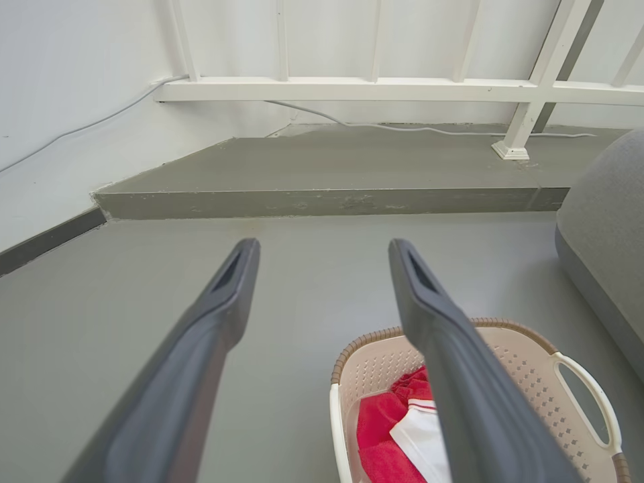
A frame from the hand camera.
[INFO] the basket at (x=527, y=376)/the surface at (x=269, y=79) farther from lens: surface at (x=269, y=79)
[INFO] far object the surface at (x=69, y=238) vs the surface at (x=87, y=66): surface at (x=69, y=238)
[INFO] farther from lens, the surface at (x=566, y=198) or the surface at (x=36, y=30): surface at (x=566, y=198)
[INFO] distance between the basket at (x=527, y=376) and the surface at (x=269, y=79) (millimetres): 697
